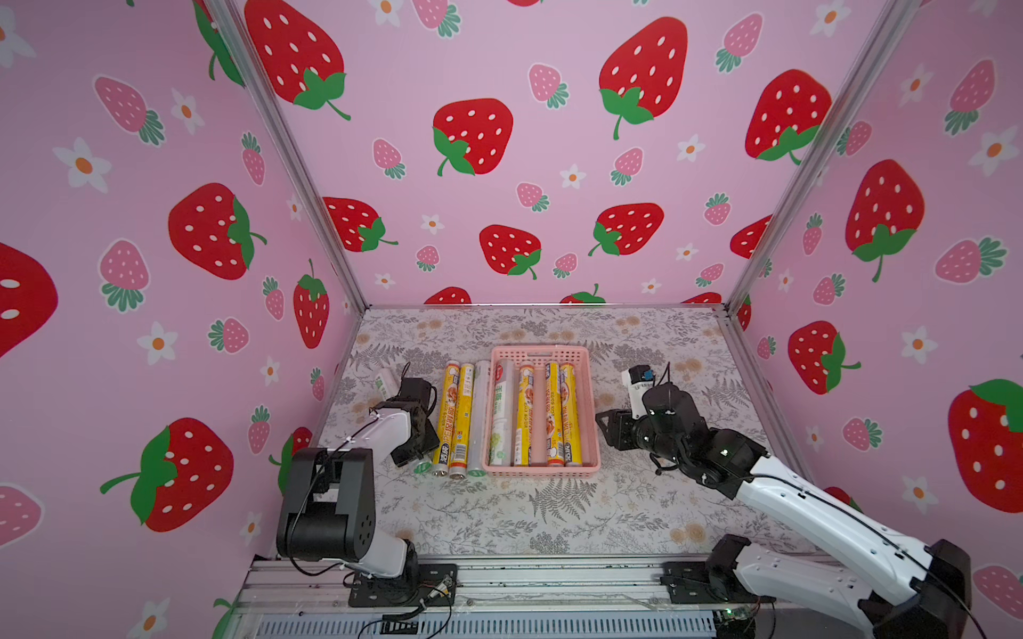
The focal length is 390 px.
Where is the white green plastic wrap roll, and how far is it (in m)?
(504, 395), 0.981 m
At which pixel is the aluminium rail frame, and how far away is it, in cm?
(277, 598), 74.0 cm
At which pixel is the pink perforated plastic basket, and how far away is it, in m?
(582, 355), 1.031 m
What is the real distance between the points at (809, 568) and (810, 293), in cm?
63.7
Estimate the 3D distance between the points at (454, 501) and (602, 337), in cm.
61.5
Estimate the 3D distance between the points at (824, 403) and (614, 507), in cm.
53.6
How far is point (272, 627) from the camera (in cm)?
71.5
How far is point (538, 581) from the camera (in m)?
0.769
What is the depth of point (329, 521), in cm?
45.0
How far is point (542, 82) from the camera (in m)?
0.804
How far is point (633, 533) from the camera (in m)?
0.817
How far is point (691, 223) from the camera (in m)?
1.058
